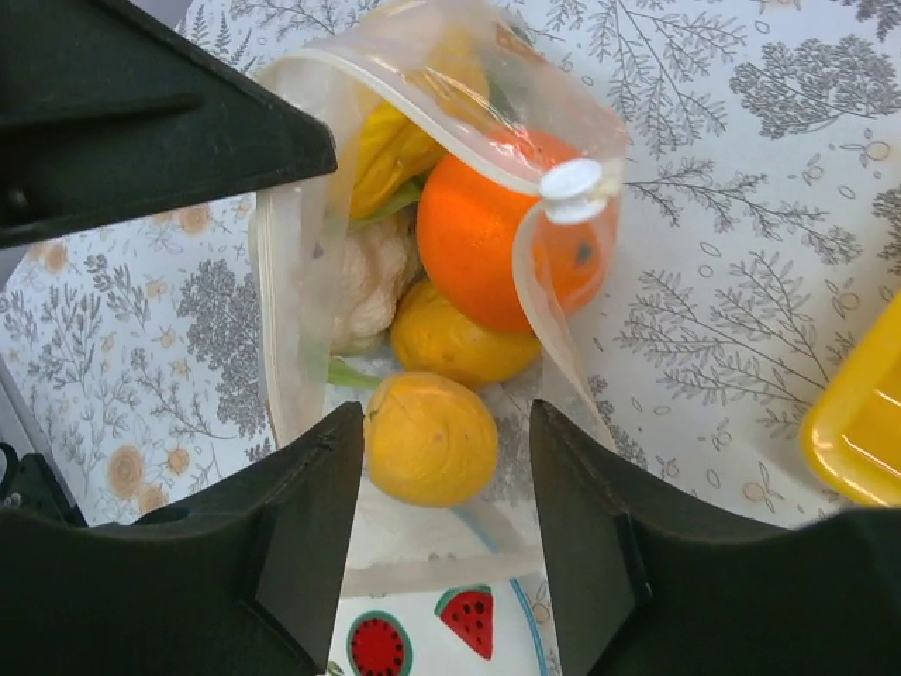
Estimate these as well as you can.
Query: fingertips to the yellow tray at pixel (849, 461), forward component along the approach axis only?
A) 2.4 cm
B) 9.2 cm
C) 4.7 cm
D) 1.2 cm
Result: D
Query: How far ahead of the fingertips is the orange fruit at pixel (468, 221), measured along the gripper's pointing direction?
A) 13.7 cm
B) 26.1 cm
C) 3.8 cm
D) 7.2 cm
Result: D
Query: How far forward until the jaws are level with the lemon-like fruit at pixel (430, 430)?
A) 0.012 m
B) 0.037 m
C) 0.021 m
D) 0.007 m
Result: B
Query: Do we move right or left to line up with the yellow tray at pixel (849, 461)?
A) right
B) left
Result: A
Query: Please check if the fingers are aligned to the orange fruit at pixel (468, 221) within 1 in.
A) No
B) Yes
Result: B
